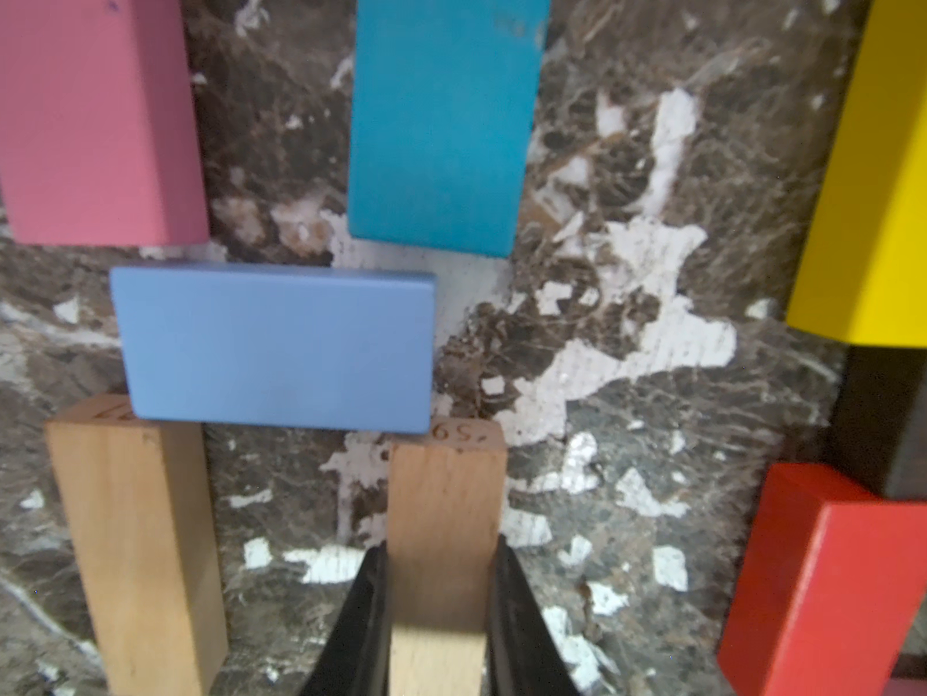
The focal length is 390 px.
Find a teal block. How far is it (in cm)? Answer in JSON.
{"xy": [444, 120], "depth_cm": 6.3}
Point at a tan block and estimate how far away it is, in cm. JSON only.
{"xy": [136, 555], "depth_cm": 8.9}
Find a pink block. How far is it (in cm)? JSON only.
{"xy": [83, 120], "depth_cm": 6.5}
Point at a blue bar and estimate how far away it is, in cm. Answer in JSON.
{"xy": [274, 346], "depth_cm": 7.4}
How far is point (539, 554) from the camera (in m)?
0.103
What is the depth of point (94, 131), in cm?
6.5
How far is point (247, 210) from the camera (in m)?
0.082
